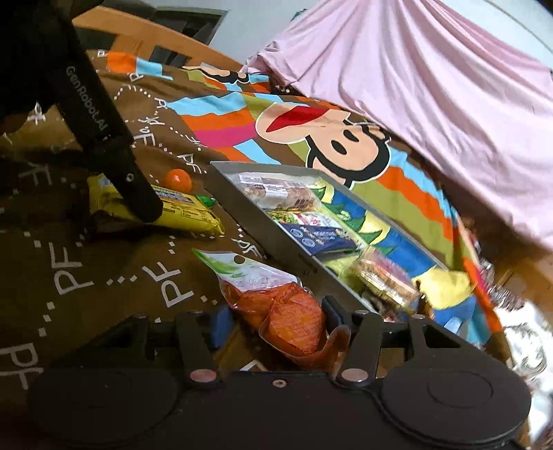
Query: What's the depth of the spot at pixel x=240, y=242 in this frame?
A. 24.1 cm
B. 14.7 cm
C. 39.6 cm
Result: A
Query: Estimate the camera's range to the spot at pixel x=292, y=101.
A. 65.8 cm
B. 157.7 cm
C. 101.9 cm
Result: A
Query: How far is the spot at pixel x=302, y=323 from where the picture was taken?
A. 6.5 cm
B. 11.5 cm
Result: B
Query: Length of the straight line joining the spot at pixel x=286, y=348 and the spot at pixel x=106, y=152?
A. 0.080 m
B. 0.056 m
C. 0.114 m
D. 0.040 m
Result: C
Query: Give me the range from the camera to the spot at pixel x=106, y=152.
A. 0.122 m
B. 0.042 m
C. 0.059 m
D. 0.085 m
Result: D
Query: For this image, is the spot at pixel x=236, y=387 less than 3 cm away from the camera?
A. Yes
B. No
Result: B
